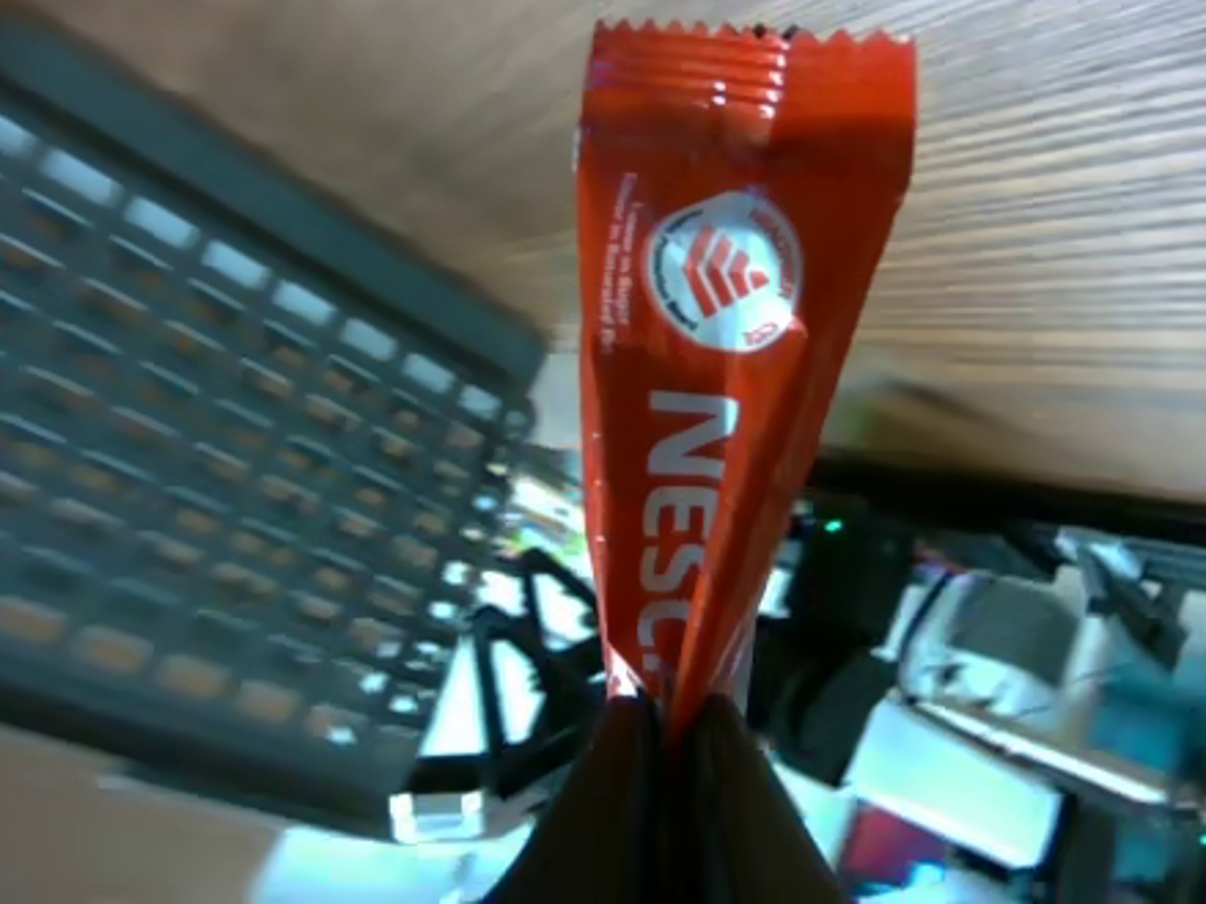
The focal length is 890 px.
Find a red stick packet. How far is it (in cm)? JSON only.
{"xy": [745, 133], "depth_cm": 8.5}
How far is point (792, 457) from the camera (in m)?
0.087
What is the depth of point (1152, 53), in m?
0.165
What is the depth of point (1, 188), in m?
0.381
